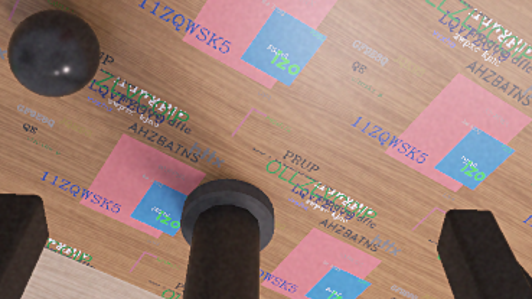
Prompt: Report the distance the ball lies ahead of the fingertips along the gripper's heading.
A) 274 mm
B) 127 mm
C) 59 mm
D) 590 mm
Response: A)

Prompt: Say whether the ball is left of the gripper.
A) Yes
B) No
Response: A)

Prompt: How far is the point at [92, 84] displaced sideways from the gripper fingers?
A) right by 140 mm
B) left by 140 mm
Response: B)

Prompt: Fingertips to the point at [353, 71]: how far?
A) 373 mm
B) 950 mm
C) 595 mm
Response: A)

